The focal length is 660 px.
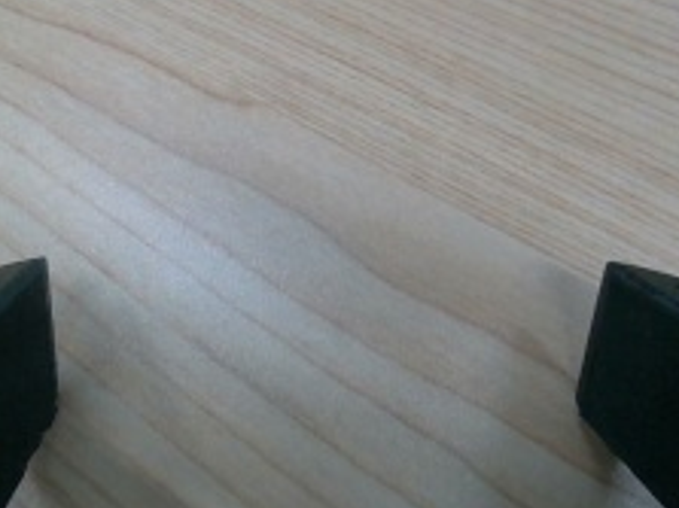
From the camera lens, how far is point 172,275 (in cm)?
10.7

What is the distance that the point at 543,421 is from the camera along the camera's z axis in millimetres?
102

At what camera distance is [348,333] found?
10.6 centimetres

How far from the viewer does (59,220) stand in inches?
4.32

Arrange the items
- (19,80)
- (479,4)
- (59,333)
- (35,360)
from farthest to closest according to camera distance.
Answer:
(479,4)
(19,80)
(59,333)
(35,360)

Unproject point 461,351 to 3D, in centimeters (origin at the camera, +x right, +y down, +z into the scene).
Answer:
(1.9, 1.5, 10.6)

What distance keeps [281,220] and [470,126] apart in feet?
0.136

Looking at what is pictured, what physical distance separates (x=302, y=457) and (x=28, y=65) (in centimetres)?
9.3

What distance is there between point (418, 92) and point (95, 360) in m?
0.078

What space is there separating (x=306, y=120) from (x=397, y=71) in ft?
0.073

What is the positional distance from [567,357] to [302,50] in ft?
0.250

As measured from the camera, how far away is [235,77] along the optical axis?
130 millimetres

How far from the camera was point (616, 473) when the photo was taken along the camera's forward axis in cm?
10.0

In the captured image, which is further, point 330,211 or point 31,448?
point 330,211

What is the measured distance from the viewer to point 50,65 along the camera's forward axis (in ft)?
0.415

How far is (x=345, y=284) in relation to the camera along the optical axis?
4.32 inches

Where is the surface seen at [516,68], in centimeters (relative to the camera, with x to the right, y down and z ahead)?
(3.4, -3.7, 13.7)

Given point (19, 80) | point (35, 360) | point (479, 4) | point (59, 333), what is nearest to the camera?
point (35, 360)

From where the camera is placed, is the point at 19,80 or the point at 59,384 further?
the point at 19,80

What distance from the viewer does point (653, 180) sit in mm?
127

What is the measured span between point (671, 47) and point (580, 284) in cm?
6.2

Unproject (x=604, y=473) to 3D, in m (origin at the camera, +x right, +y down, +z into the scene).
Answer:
(0.038, 0.032, 0.100)

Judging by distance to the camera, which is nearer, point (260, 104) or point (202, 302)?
point (202, 302)
